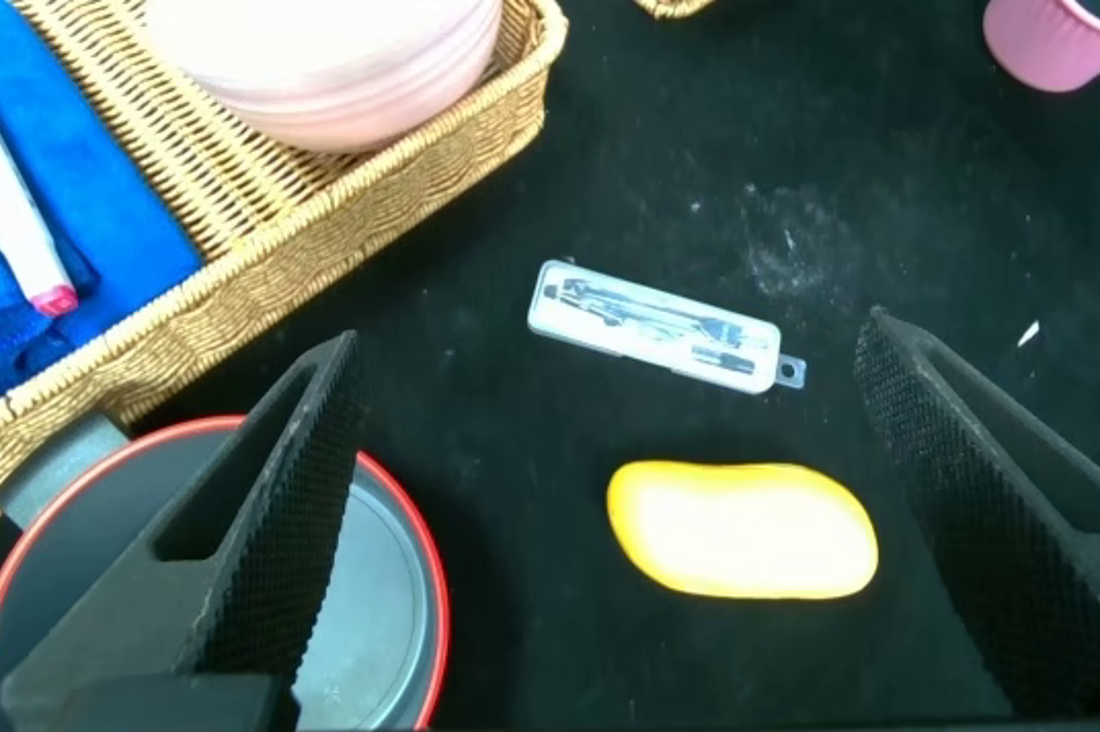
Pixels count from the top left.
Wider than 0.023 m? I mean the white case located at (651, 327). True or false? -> True
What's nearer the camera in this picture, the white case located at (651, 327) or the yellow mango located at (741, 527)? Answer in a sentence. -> The white case located at (651, 327) and the yellow mango located at (741, 527) differ in depth, and the closer of them is the yellow mango.
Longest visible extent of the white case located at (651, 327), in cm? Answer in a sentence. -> In real life, the white case located at (651, 327) is about 14.5 cm long.
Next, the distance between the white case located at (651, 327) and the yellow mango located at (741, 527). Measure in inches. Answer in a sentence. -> Between the white case located at (651, 327) and the yellow mango located at (741, 527), the distance is 4.2 in.
